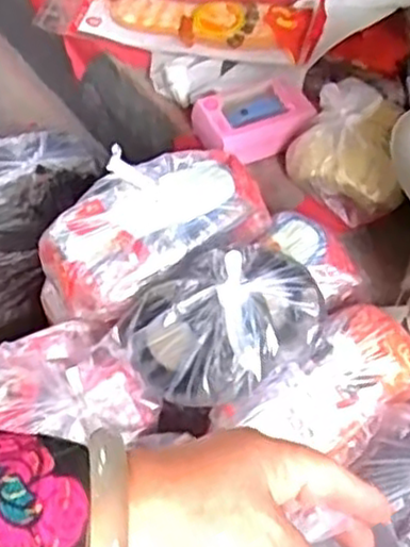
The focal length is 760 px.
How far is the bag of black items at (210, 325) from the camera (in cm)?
60.0
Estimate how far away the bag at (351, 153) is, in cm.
74.2
